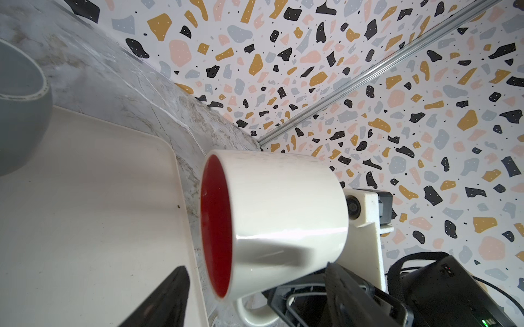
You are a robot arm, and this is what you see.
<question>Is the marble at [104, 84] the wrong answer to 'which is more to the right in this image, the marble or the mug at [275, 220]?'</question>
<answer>yes</answer>
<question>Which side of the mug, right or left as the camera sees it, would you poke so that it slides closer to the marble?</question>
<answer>right</answer>
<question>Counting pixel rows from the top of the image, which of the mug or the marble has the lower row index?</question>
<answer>the marble</answer>
